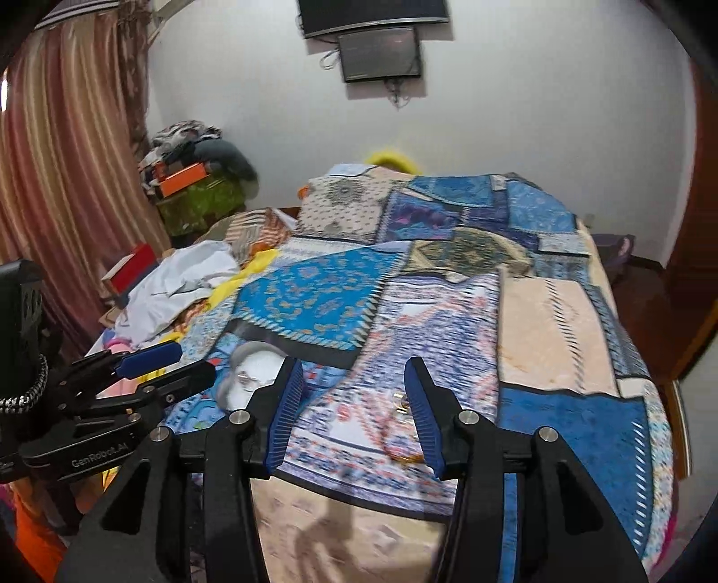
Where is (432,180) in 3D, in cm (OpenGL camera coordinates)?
(25.3, 35.4, -76.8)

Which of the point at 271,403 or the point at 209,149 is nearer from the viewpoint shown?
the point at 271,403

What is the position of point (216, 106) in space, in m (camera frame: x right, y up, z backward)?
(-0.878, 1.254, -1.356)

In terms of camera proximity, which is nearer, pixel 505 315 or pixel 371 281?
pixel 505 315

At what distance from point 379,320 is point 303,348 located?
10.5cm

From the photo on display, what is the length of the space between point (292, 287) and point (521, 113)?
55.85 inches

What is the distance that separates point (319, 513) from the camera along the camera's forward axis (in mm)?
147

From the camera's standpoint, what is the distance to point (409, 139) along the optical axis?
1.271 m

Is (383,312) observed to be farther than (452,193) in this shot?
No

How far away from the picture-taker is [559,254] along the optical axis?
1.542 feet

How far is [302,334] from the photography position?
366 millimetres

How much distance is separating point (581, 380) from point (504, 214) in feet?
1.754

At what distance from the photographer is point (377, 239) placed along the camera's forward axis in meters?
0.640

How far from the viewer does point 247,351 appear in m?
0.320

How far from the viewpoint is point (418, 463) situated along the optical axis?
7.05 inches

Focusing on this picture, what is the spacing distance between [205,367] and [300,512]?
121 mm

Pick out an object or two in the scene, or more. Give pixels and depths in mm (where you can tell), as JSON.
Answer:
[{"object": "bangles", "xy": [401, 431]}, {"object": "ring", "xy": [249, 380]}, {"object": "quilt", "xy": [552, 322], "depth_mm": 286}]

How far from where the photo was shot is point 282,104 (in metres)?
1.292
